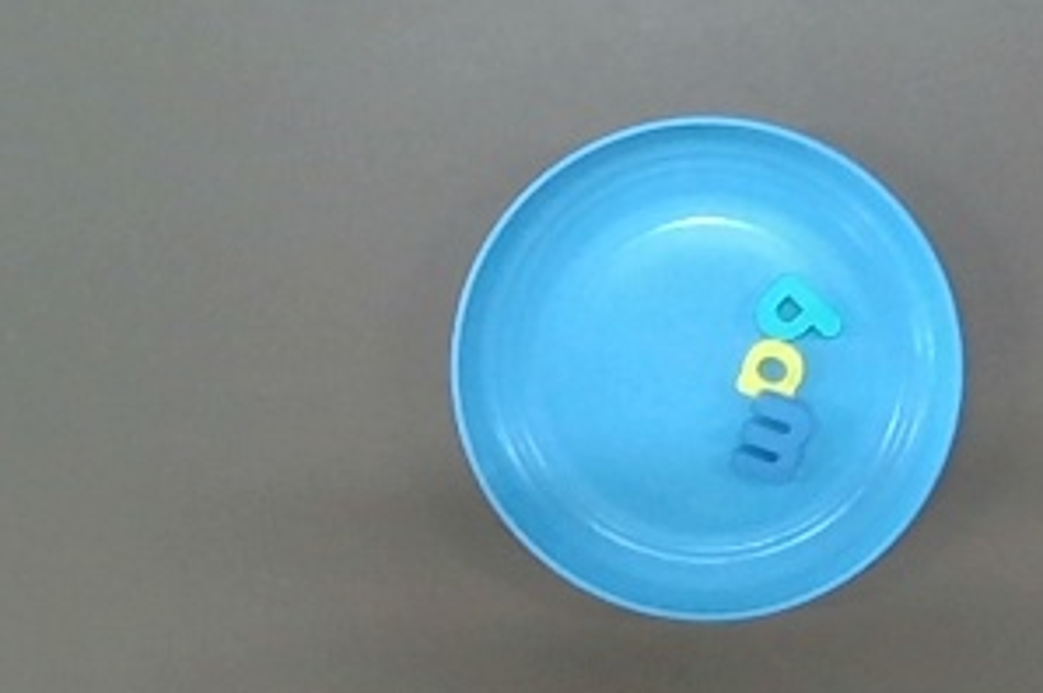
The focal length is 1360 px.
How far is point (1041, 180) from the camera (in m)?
0.540
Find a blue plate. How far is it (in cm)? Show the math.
Pixel: (691, 495)
Edge pixels: (453, 369), (960, 369)
Span in the image = 960 − 453 = 507 px
Physical span ≈ 19.6 cm
Depth = focal length × physical span ÷ span in the image = 1360 × 19.6 ÷ 507 = 52.6 cm
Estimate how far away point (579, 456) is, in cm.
54.7
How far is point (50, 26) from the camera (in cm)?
53.5
